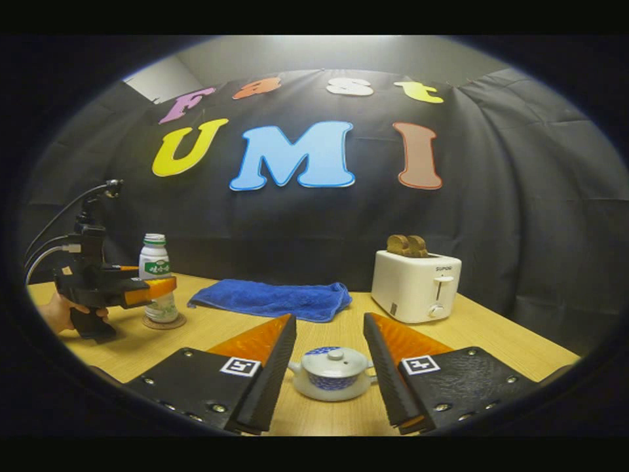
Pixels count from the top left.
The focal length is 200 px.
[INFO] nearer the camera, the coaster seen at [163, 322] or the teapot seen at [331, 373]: the teapot
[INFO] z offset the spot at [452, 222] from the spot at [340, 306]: 91 millimeters
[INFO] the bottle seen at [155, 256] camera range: 256 millimeters
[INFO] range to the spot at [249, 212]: 606 millimeters
